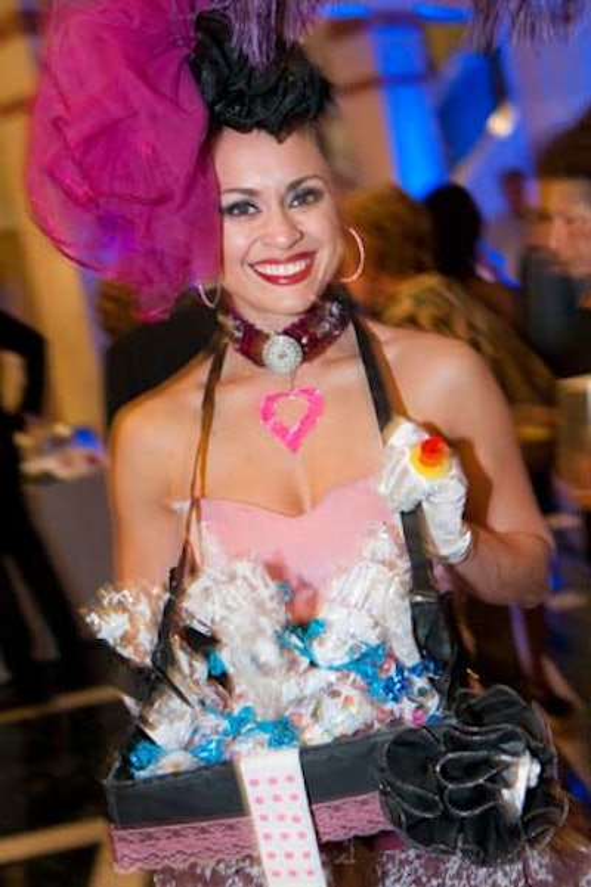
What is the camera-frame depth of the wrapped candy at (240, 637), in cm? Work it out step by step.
Edges: (190, 583), (282, 711)
Physical span parallel to the image plane ≈ 13.8 cm
Apparent span = √((282 − 190)² + (711 − 583)²) = 158 px
Focal length ≈ 1270 px
Depth = focal length × physical span ÷ apparent span = 1270 × 13.8 ÷ 158 = 110.9 cm
